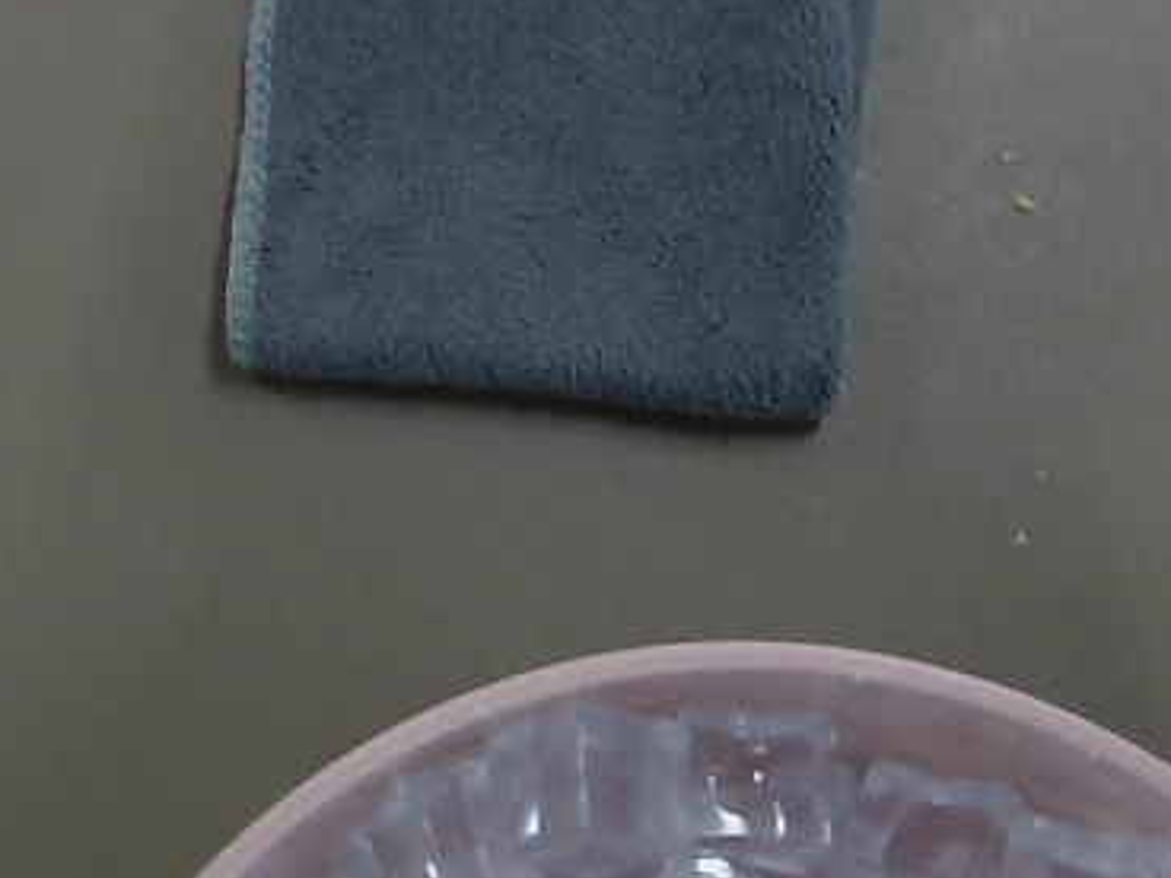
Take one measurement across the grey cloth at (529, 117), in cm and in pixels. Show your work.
Actual span ≈ 12.2 cm
Endpoints: (250, 112), (858, 124)
Span in the image = sqrt((858 - 250)^2 + (124 - 112)^2) = 608 px
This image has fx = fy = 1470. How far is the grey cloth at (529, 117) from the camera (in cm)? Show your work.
Depth = focal length * actual span / span in the image = 1470 * 12.2 / 608 = 29.5 cm
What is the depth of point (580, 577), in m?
0.294
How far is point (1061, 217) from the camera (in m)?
0.301
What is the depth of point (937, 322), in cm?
29.9
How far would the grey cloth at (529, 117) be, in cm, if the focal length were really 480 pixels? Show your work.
Depth = focal length * actual span / span in the image = 480 * 12.2 / 608 = 9.6 cm
